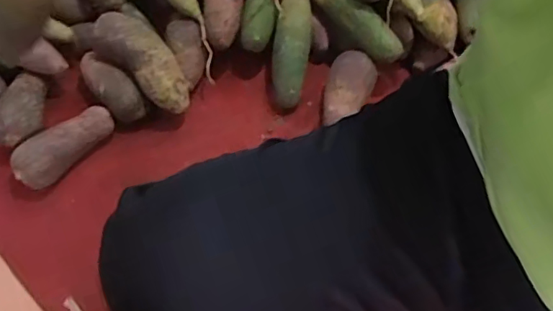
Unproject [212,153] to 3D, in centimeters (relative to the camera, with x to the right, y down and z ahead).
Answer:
(-10.8, -0.2, 87.8)

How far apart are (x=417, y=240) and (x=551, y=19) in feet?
0.579

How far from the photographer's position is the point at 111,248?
0.317 meters

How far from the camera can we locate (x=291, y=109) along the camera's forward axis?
878 millimetres

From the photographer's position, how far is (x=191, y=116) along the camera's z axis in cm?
88.0

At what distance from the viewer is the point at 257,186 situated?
1.194 ft

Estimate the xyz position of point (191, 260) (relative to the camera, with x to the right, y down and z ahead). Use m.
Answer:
(-0.056, 0.068, 0.340)

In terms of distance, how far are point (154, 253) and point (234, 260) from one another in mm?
54

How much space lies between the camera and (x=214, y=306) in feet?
1.105

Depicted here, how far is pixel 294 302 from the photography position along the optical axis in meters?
0.354

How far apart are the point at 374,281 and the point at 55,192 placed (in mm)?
576

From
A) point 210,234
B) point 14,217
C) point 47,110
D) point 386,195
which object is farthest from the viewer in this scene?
point 47,110

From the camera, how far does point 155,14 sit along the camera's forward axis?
0.899 metres

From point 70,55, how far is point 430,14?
57.1 cm

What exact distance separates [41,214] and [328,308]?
21.69 inches

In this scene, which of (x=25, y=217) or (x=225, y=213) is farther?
(x=25, y=217)

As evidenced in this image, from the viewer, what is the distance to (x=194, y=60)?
2.854ft

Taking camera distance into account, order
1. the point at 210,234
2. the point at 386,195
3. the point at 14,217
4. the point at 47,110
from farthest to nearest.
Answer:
the point at 47,110 → the point at 14,217 → the point at 386,195 → the point at 210,234

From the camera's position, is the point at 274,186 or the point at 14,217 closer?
the point at 274,186

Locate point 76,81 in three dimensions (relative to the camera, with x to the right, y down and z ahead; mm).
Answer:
(-334, -122, 880)

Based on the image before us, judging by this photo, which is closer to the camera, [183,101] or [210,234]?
[210,234]

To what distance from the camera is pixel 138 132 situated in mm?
850

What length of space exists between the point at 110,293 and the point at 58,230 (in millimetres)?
494
